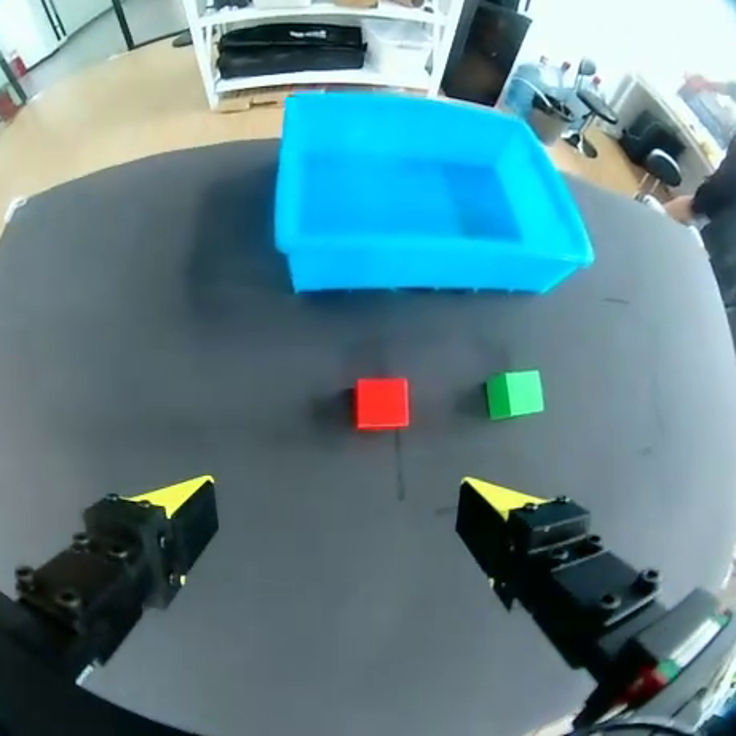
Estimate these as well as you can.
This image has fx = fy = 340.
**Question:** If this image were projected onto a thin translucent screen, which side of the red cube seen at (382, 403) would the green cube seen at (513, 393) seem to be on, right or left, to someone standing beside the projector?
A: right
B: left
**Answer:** A

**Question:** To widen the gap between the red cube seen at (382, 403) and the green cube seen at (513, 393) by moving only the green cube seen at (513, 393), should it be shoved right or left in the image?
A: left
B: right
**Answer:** B

